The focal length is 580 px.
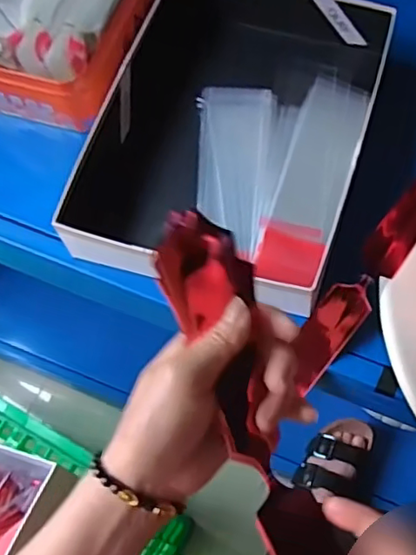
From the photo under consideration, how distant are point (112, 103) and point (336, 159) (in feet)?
0.666

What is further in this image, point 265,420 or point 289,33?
point 289,33

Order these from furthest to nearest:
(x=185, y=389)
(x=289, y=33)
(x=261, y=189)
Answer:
(x=289, y=33), (x=261, y=189), (x=185, y=389)

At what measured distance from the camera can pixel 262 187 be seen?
540 millimetres

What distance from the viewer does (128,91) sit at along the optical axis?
580 mm

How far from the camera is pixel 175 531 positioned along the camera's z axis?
0.927 meters

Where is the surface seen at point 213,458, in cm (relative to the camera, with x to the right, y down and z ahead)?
(0.3, 10.0, 31.1)

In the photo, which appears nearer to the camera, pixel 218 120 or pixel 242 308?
pixel 242 308

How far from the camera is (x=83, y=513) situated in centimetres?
30.1

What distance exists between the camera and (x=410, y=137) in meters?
0.574

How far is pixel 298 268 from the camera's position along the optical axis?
1.608ft

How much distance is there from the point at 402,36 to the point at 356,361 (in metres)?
0.365

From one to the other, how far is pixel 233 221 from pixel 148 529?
0.957ft

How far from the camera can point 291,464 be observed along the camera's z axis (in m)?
0.908

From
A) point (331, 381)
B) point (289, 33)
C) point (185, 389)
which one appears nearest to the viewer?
point (185, 389)

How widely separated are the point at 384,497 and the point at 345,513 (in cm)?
63.4

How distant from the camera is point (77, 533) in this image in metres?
0.298

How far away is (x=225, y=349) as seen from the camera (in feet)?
0.995

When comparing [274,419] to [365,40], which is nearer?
[274,419]

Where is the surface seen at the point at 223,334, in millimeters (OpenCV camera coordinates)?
(8, 30, 306)

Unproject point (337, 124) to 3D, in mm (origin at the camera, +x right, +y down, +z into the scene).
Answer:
(123, -140, 563)

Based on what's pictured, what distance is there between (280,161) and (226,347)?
290 mm

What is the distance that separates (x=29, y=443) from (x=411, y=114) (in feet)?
1.861
